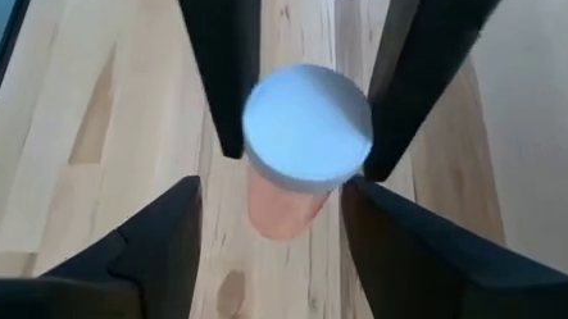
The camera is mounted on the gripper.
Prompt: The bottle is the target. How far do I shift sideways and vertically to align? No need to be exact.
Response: right 2 millimeters, up 29 millimeters

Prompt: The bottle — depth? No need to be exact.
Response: approx. 78 millimeters

